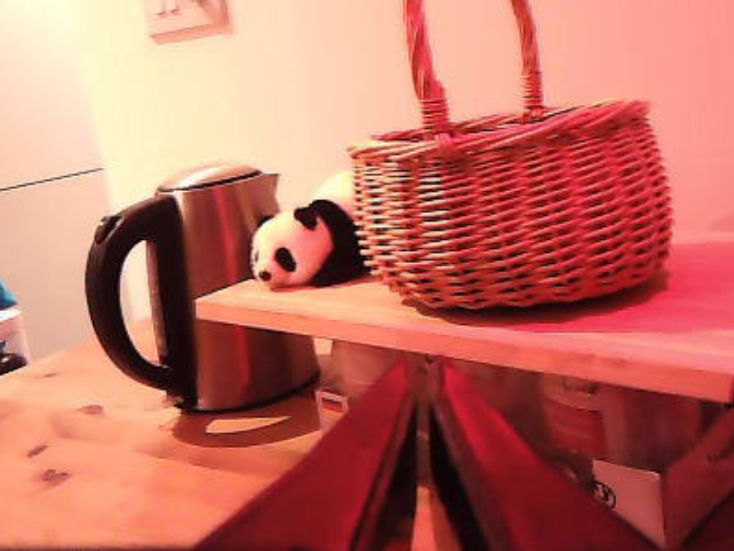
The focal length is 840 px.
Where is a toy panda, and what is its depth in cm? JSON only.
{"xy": [307, 246], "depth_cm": 69.5}
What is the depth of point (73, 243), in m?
1.93
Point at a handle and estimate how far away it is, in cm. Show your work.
Position in the image: (150, 220)
Edges: (128, 208), (145, 383)
Size in pixels = √((145 − 128)² + (383 − 208)²) = 176 px
True size ≈ 17.0 cm
Distance from the camera = focal length × true size ÷ size in pixels = 840 × 17.0 ÷ 176 = 81.1 cm
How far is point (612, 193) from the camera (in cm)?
53.3
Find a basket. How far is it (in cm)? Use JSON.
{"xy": [533, 206], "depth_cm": 51.8}
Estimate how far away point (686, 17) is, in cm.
79.6
